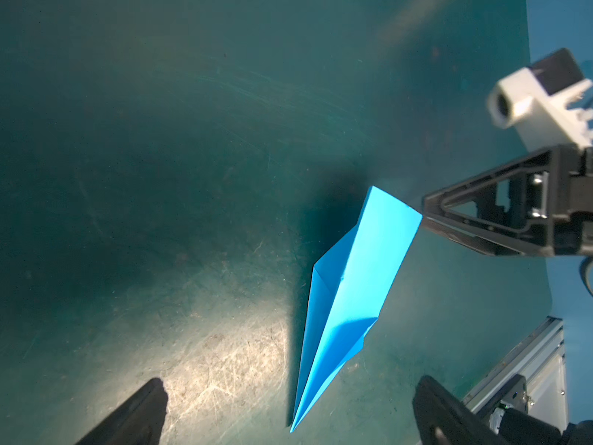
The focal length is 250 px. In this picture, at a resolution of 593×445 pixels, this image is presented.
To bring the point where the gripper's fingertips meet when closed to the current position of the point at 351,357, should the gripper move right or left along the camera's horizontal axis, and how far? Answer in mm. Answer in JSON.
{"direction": "right", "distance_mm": 57}

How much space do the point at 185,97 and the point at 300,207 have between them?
0.113 meters

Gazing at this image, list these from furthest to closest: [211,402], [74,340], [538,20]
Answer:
1. [538,20]
2. [211,402]
3. [74,340]

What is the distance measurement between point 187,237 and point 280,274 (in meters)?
0.077

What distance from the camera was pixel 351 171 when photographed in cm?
24.5

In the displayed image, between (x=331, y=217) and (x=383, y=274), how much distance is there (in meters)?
0.065

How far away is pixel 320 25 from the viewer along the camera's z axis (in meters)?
0.231

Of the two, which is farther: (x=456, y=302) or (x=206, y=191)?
(x=456, y=302)

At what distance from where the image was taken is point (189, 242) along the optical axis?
16.8 centimetres

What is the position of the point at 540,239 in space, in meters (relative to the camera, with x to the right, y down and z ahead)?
(0.162, 0.011, 0.169)

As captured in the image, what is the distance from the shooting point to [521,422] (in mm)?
337

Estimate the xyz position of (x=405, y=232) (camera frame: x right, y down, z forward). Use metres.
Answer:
(0.085, 0.008, 0.197)

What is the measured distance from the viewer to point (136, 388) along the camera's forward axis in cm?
14.9

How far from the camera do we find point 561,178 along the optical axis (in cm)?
16.3

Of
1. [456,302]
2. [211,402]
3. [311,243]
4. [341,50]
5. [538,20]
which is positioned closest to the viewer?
[211,402]

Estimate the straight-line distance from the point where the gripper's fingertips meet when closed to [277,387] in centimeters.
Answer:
12.9

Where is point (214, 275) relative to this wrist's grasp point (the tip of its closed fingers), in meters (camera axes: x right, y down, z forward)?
(-0.056, -0.019, 0.084)

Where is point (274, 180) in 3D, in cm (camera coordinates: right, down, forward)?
(-1.9, -3.1, 20.2)

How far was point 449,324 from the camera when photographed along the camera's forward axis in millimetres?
321

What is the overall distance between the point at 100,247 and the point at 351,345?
19.8cm

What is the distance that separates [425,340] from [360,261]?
189 millimetres

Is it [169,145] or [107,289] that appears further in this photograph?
[169,145]

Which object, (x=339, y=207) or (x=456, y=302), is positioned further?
(x=456, y=302)

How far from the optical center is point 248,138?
7.57 inches

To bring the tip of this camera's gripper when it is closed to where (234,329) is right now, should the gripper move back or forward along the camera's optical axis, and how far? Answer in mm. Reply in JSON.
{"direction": "forward", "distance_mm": 90}

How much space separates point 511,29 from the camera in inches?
16.90

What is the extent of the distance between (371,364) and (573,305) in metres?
0.511
